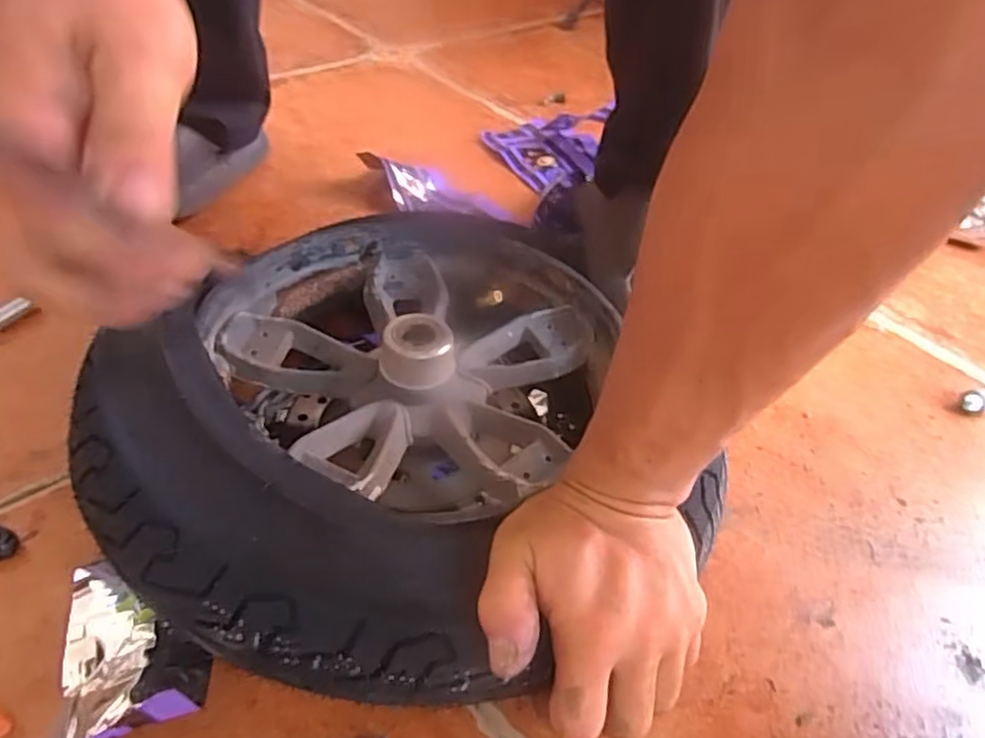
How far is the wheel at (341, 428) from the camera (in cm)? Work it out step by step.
Edges: (68, 415), (590, 415)
Real size ≈ 31.4 cm
Size in the image = 590 - 68 = 522 px
Focal length ≈ 700 px
Depth = focal length · real size / size in the image = 700 · 31.4 / 522 = 42.1 cm
